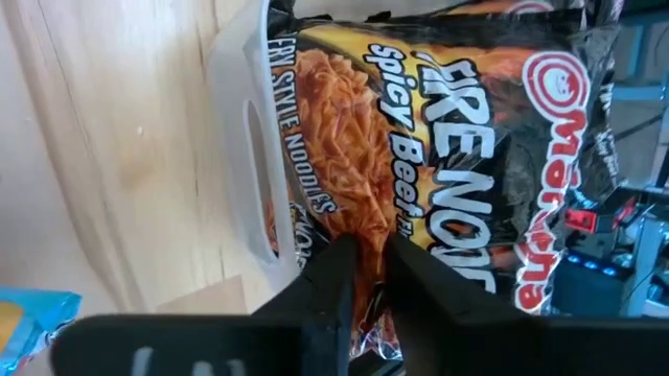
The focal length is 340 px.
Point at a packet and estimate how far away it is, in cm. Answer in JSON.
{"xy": [433, 110], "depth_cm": 9.7}
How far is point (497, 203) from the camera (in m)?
0.10
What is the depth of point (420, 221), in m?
0.10
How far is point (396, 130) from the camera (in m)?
0.10
